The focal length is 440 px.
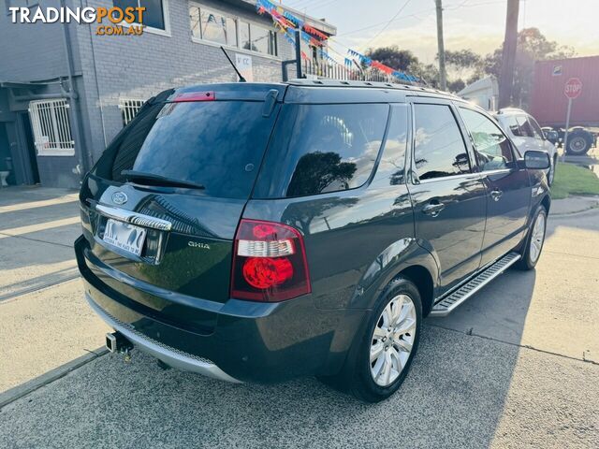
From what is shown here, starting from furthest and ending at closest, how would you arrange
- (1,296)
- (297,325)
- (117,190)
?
(1,296) → (117,190) → (297,325)

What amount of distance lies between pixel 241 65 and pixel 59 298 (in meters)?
11.8

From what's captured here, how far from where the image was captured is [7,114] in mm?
12773

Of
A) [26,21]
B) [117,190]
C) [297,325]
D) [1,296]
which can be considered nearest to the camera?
[297,325]

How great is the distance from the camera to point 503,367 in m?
3.01

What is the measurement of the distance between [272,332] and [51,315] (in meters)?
2.72

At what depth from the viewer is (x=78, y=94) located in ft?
35.2

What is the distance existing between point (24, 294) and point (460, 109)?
172 inches

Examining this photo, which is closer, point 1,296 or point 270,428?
point 270,428

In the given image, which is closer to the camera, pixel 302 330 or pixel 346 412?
pixel 302 330

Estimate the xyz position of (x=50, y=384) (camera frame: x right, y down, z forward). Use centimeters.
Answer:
(-160, 103, 279)

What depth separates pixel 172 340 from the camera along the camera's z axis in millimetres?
2162

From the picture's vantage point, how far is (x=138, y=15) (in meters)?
11.5

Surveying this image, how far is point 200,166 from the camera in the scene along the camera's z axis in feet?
7.17

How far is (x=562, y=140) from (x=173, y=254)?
21.8 metres

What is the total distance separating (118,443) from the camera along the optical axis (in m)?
2.29

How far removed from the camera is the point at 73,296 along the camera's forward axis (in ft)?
13.7

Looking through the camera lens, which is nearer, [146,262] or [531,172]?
[146,262]

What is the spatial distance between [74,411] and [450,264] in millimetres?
2635

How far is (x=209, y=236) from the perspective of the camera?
201 cm

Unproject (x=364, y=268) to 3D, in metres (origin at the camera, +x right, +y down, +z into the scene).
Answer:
(0.35, 0.24, 2.31)

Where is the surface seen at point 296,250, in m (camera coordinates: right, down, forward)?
(-0.01, 0.12, 1.99)

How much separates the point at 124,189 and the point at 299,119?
3.44 feet
